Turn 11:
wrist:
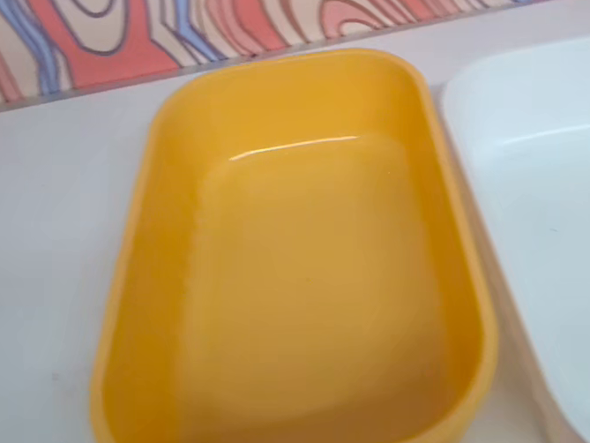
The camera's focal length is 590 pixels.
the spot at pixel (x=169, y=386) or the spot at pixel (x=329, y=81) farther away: spot at pixel (x=329, y=81)
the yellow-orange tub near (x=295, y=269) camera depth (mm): 353
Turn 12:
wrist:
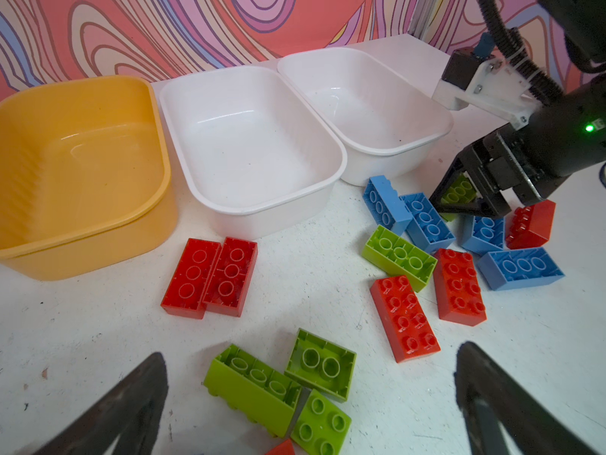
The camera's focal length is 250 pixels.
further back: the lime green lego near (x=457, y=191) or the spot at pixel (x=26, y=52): spot at pixel (x=26, y=52)
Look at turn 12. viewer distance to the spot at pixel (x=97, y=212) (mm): 273
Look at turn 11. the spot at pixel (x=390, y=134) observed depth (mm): 394
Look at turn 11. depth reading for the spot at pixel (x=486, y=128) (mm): 363
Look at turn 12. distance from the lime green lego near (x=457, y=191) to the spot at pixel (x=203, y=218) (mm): 295
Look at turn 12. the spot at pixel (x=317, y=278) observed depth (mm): 259
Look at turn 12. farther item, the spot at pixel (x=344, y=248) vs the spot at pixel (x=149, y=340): spot at pixel (x=344, y=248)
